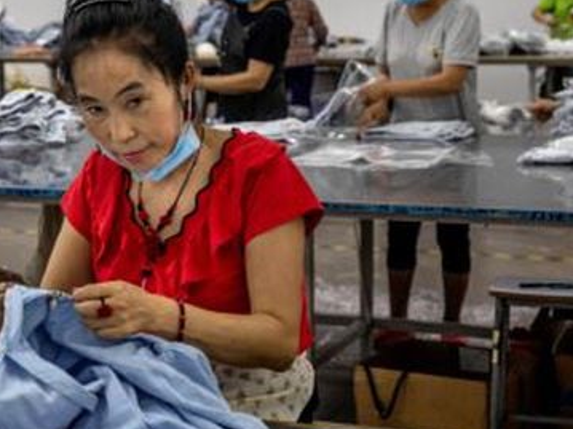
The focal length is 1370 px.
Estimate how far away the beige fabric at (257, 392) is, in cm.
217.6
